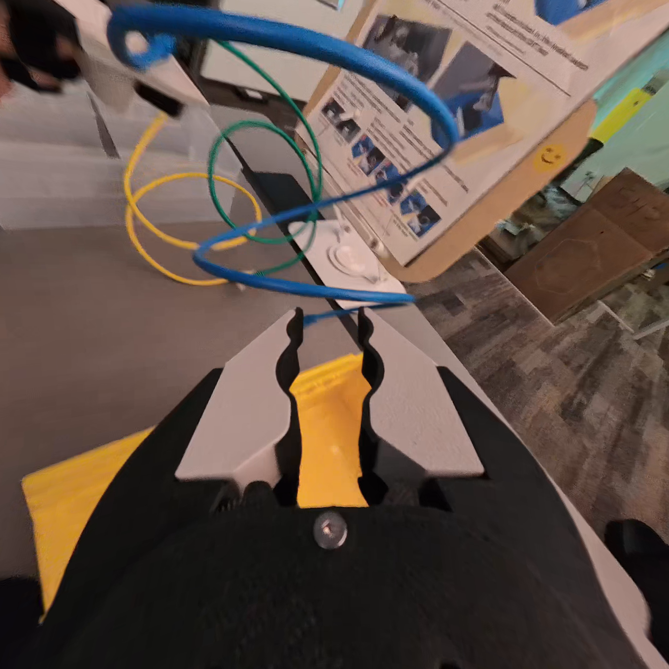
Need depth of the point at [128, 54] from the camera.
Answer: Around 12 cm.
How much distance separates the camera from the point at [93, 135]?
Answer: Around 44 cm.
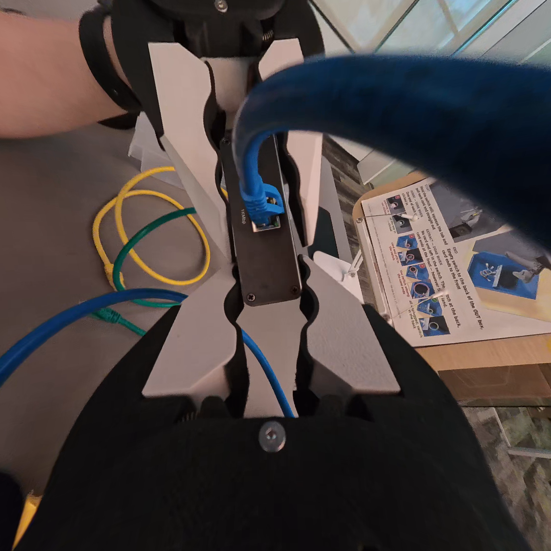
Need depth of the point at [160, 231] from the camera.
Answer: Around 34 cm.
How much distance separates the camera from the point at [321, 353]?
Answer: Around 7 cm.
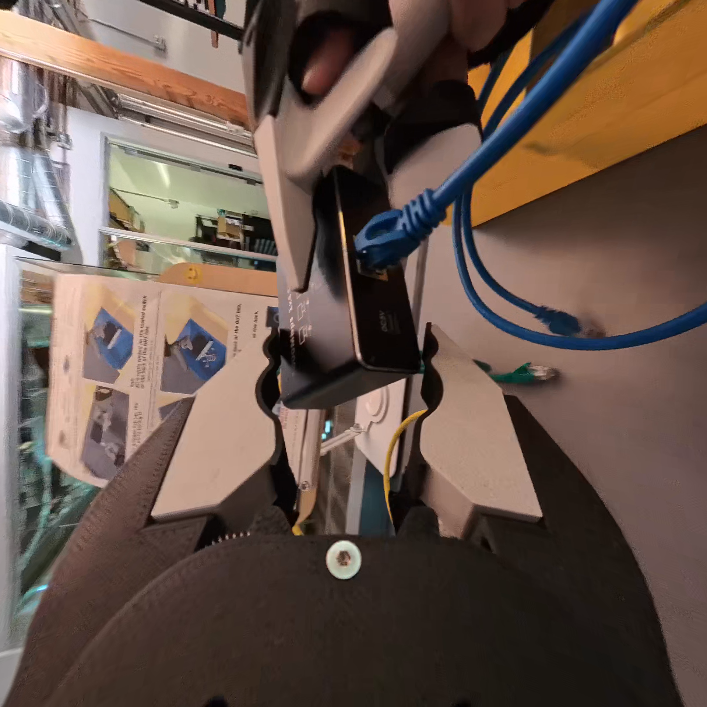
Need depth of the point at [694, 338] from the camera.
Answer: Around 16 cm.
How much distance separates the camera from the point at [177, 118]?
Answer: Around 364 cm.
